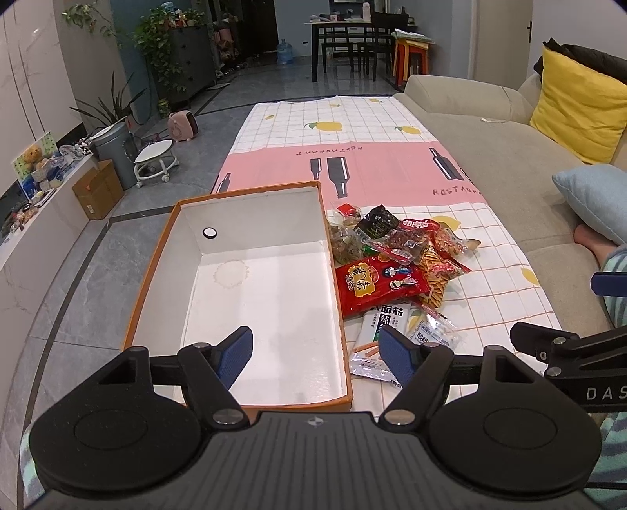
pixel <542, 105> depth estimate (inches)	31
pixel <428, 336> camera depth (inches)	13
additional distance pixel <110, 211> beyond pixel <67, 262> (inches)	10
pixel <110, 211> / pixel <109, 448> distance (inches)	70
pixel <339, 250> distance from lens (inches)	16
